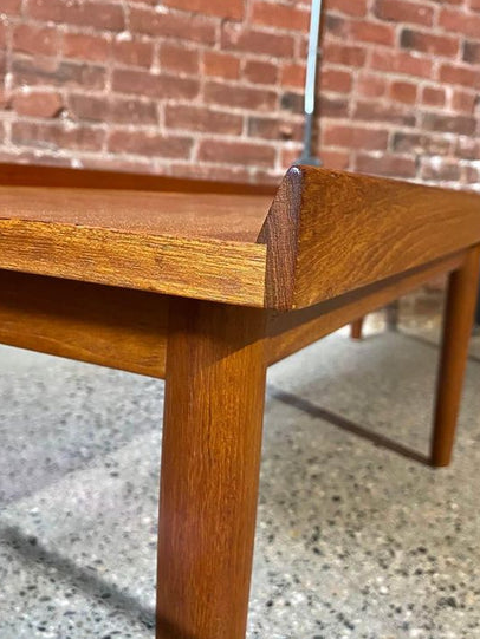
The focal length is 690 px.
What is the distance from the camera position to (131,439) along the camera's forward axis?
1389mm

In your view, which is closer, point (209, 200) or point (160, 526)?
point (160, 526)

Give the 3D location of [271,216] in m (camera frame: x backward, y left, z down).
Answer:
(-0.38, -0.02, -0.06)

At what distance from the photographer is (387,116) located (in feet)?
7.39

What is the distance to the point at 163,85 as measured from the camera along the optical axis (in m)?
1.94

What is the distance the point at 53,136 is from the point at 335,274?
1.59m

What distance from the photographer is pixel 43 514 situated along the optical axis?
109 cm

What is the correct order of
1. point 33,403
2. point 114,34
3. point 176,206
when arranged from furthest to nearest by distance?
point 114,34
point 33,403
point 176,206

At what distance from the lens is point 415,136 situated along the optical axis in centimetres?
231

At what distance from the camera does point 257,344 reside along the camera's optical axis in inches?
18.4

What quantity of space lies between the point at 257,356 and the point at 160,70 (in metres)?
1.63

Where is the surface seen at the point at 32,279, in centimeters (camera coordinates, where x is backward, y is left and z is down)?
(-52, 16, -3)

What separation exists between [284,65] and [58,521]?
59.9 inches

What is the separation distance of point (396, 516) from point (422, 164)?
151cm

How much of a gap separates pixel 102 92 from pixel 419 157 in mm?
1084

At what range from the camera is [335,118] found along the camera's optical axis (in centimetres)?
217

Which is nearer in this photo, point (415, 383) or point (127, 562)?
point (127, 562)

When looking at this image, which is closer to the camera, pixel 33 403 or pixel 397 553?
pixel 397 553

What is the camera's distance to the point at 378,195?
51 centimetres

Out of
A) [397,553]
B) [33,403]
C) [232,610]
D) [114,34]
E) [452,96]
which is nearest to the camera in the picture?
[232,610]

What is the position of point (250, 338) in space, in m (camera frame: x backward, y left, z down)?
(-0.46, -0.01, 0.01)

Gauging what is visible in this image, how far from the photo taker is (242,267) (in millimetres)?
379

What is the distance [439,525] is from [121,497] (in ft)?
1.73
